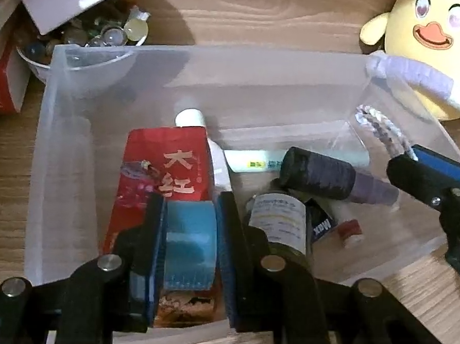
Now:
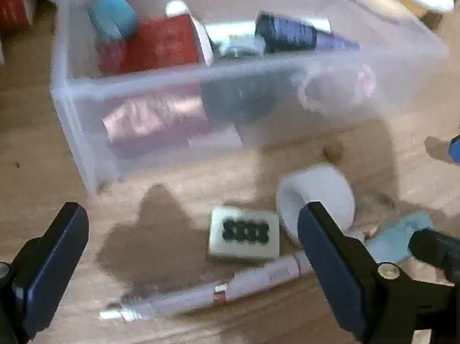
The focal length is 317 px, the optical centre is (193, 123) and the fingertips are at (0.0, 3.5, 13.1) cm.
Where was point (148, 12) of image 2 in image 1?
[156, 114]
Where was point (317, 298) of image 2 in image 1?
out of view
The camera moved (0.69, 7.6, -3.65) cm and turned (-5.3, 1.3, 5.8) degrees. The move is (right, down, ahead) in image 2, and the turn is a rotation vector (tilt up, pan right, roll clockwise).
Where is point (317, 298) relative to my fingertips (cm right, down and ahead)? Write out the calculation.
In image 1: out of view, so can't triangulate
Depth by eye: about 13.6 cm
Right of the camera: about 6.4 cm
Down from the camera: about 9.0 cm
From the fingertips = (right, down, depth) - fingertips = (6.4, 9.0, 13.6) - (0.0, 3.5, 13.1) = (6.4, 5.5, 0.5) cm
Would the fingertips close on that exact spot? no
